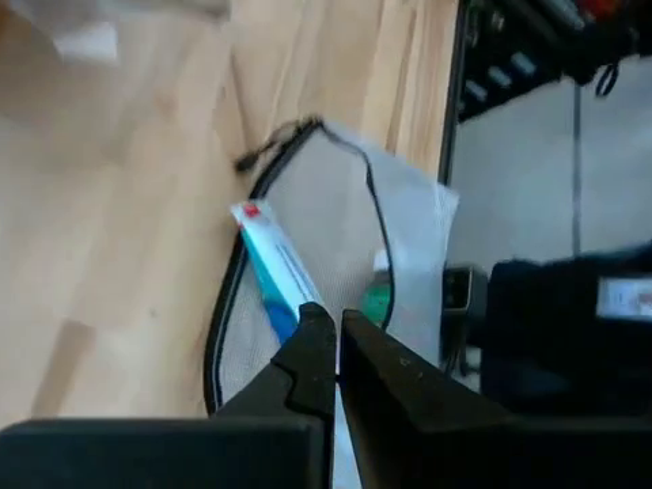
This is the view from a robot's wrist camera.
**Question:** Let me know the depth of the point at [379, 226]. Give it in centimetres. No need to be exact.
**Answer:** ~42 centimetres

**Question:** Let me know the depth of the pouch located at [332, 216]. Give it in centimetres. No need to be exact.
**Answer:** ~39 centimetres

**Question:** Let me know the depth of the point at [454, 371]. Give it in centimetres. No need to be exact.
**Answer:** ~41 centimetres

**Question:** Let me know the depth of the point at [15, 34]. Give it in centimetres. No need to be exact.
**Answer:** ~26 centimetres

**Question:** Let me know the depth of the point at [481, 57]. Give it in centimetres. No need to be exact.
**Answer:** ~68 centimetres

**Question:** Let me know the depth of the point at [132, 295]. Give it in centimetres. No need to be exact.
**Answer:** ~28 centimetres

